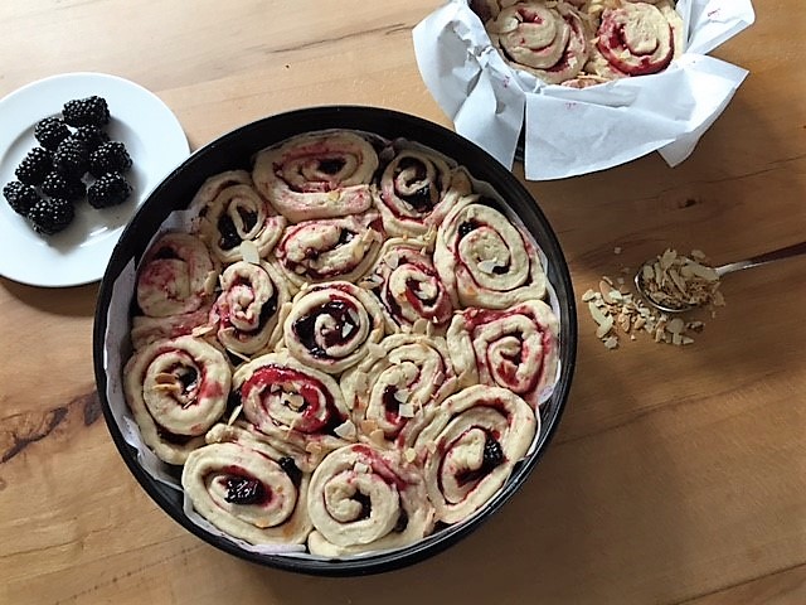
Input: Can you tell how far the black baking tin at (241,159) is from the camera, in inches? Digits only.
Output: 35.7
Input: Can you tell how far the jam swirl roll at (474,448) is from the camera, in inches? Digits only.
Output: 33.4
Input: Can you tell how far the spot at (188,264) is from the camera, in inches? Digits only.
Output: 35.0
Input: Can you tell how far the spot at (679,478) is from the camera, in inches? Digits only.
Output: 35.9
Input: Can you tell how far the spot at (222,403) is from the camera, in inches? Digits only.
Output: 34.0
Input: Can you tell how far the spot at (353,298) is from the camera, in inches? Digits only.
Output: 34.5
